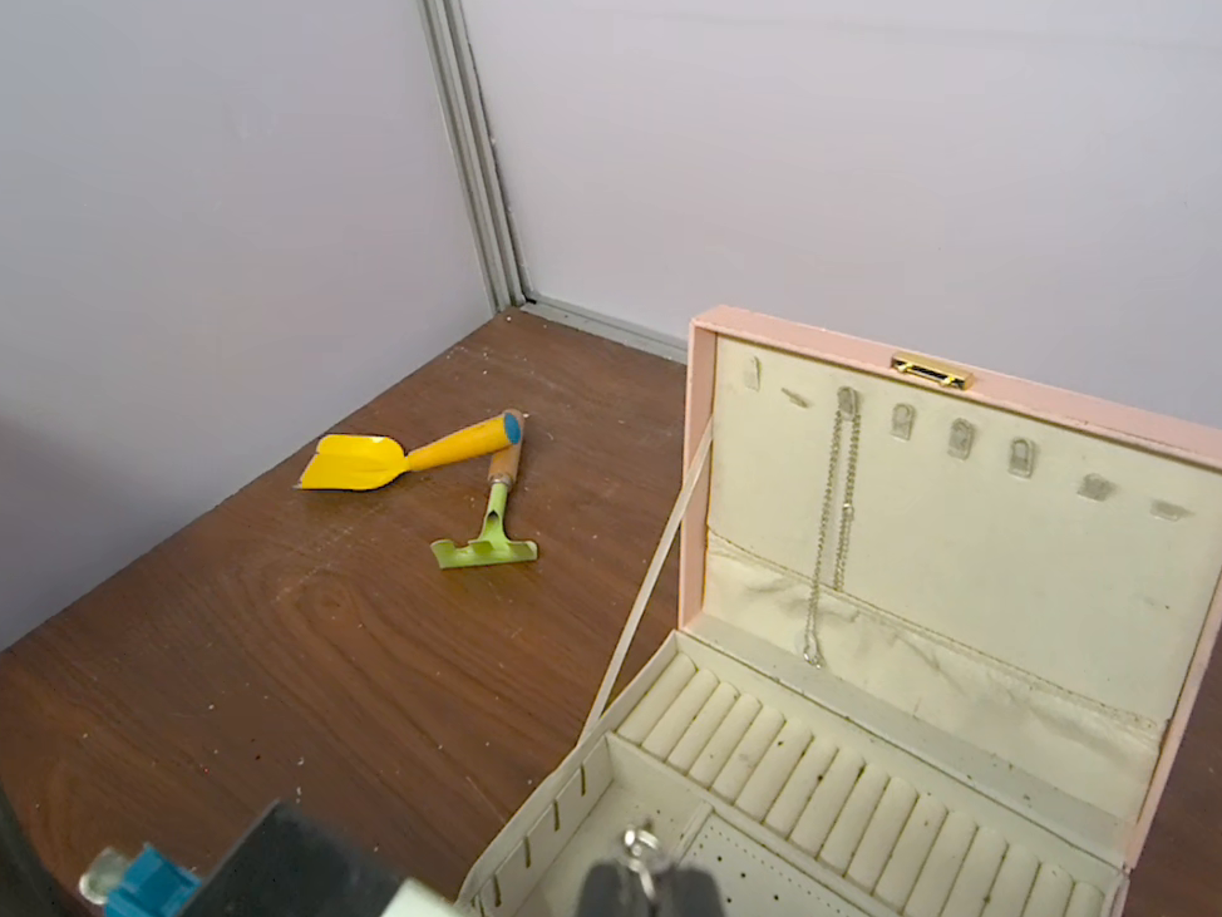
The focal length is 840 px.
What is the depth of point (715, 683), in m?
0.459
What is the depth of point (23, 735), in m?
0.584
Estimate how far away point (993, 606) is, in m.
0.369
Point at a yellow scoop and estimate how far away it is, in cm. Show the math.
Position in the image: (353, 459)
Opposite edges: (306, 468), (519, 439)
Apparent size = √((519 - 306)² + (468 - 439)²) = 215 px
Actual size ≈ 19.9 cm
Distance = focal length · actual size / apparent size = 840 · 19.9 / 215 = 77.7 cm
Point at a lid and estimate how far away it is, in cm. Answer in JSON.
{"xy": [964, 543], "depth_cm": 36.6}
